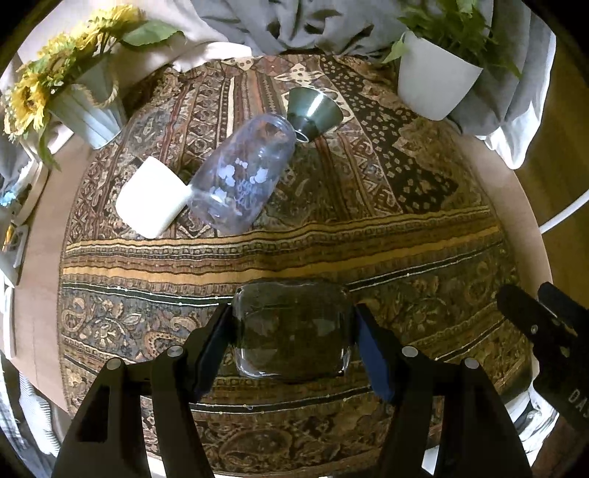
* **the cup at (293, 329) range from camera:** 4 in
* **depth to the patterned cloth at (368, 239):** 9 in
* **the white plant pot at (436, 83) distance to camera:** 9 in
